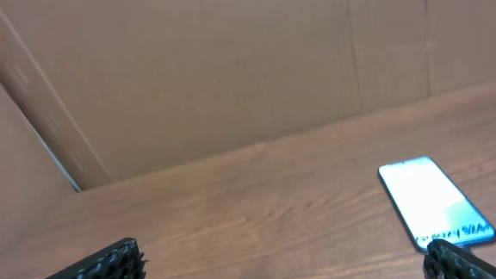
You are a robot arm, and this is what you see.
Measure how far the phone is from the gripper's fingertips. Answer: 0.283m.
